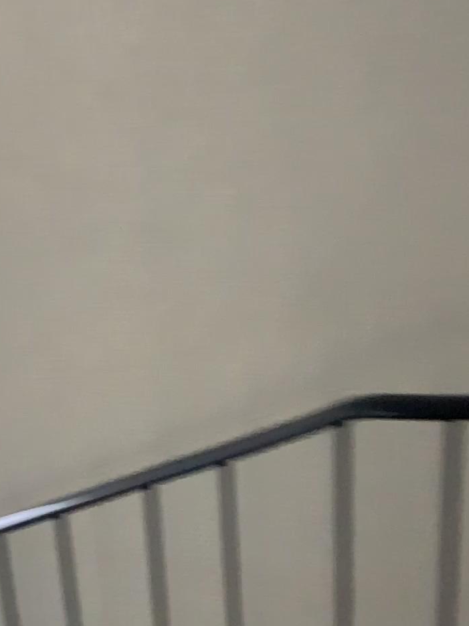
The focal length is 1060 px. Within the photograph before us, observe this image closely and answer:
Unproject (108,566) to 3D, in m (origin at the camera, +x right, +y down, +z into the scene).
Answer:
(-0.26, 0.52, 2.17)

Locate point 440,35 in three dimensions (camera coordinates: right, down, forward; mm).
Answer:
(296, -401, 1542)

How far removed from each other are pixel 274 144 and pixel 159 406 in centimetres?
55

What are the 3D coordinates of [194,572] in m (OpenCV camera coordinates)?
(-0.08, 0.51, 2.10)

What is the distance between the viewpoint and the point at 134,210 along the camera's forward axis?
5.97ft

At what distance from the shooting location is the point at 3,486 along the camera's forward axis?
2.18 meters

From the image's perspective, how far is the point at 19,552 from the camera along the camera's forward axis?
225 cm

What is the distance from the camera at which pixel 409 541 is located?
1.91m

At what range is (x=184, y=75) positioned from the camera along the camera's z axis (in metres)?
1.69

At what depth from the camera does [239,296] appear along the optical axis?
5.97 ft

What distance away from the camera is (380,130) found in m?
1.63

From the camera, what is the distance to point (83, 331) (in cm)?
195

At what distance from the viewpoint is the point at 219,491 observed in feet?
6.27
